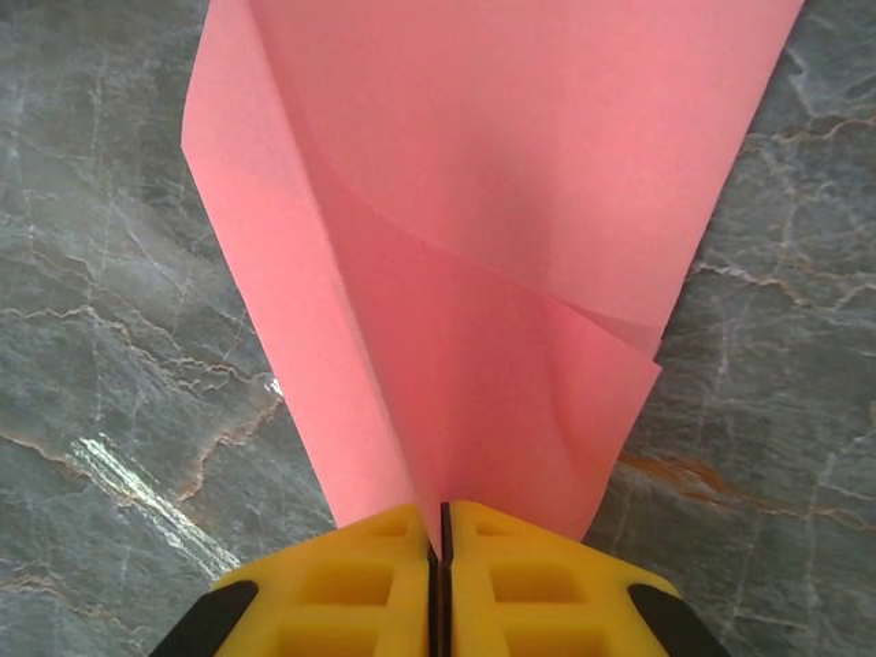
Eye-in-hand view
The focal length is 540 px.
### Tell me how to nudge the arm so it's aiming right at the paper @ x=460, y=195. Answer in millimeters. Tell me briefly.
2 millimeters right and 53 millimeters up, then it's aligned.

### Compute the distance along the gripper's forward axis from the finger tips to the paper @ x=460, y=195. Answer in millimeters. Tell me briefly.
19 millimeters from the fingertips.

